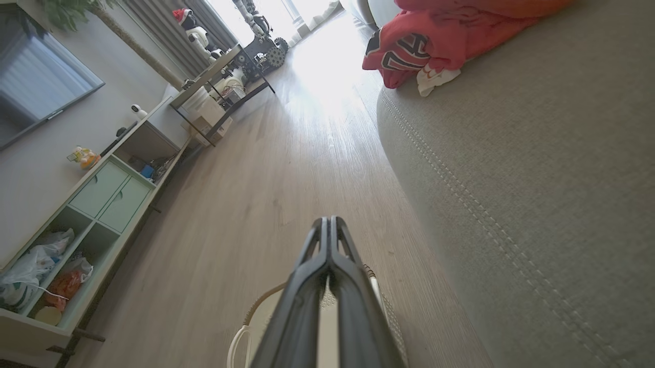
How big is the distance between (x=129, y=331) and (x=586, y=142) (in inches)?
60.78

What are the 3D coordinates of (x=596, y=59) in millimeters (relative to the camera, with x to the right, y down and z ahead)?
(208, -97, 186)

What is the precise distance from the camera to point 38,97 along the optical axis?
1.689 m

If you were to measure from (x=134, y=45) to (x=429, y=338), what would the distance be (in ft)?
10.934

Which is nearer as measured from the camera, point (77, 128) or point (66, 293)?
point (66, 293)

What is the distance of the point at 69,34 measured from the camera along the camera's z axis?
7.273ft

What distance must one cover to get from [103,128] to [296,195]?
6.749 ft

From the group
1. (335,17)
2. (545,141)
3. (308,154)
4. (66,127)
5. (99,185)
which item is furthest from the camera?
(335,17)

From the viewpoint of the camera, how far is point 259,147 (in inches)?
63.74

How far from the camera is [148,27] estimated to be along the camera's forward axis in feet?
9.996

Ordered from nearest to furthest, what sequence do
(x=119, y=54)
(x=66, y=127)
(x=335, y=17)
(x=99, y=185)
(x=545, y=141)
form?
(x=545, y=141) → (x=99, y=185) → (x=66, y=127) → (x=119, y=54) → (x=335, y=17)

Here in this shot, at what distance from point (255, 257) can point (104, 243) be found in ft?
3.994

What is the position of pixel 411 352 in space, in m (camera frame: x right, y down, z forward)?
(0.152, 0.300, 0.452)

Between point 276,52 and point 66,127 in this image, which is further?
point 276,52

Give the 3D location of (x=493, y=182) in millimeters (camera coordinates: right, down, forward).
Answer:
(129, -2, 195)

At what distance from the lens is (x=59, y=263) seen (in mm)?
1239

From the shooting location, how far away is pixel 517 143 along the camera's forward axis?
19.2 cm

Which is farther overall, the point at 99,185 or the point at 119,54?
the point at 119,54

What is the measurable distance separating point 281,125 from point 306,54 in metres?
1.431

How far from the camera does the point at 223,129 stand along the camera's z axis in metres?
2.411

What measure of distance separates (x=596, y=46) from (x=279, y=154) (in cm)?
127.1

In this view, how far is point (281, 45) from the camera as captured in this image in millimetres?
3240

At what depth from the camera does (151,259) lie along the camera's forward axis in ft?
4.852
